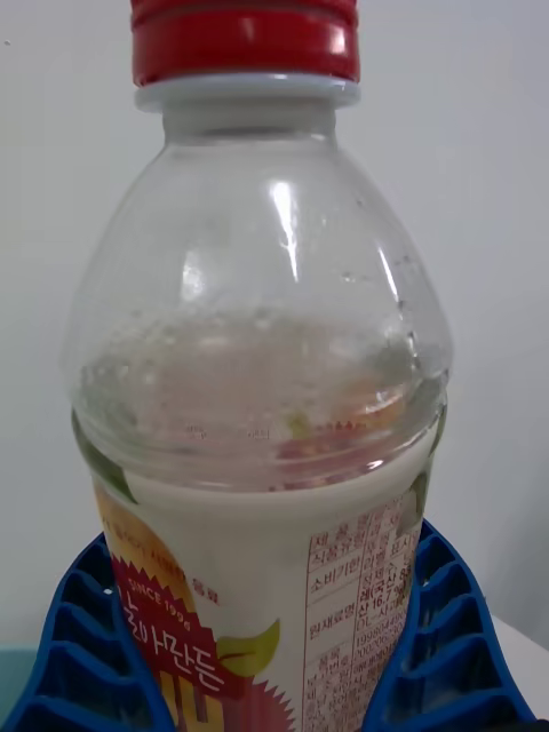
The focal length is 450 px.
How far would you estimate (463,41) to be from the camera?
45.1cm

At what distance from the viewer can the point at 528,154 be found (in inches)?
21.75

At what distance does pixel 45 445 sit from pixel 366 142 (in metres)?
0.388

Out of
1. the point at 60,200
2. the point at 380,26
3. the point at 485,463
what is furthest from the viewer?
the point at 485,463

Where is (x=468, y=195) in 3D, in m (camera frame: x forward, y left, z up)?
(0.515, -0.226, 0.201)

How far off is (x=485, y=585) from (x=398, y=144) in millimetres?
684

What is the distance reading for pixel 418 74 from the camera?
435mm

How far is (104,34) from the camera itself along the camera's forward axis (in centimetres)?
30.0

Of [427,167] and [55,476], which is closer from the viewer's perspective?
[55,476]

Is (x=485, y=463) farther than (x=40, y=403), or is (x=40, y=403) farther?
(x=485, y=463)

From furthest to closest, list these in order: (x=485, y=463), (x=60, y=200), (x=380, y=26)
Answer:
(x=485, y=463)
(x=380, y=26)
(x=60, y=200)

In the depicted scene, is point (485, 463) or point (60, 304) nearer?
point (60, 304)

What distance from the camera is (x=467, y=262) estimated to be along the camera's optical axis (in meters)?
0.541

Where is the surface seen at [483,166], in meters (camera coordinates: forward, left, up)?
(0.517, -0.245, 0.235)

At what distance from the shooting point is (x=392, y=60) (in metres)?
0.417

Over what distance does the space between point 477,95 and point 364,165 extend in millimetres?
171

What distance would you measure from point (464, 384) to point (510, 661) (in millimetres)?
379

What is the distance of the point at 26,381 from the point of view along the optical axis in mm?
316

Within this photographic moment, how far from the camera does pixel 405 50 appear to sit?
1.381 feet

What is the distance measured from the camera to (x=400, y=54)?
0.419 m

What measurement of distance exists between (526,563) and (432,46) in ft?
2.685

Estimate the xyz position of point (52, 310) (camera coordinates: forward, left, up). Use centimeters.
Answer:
(31.6, 15.5, 4.1)

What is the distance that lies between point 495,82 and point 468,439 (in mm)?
436
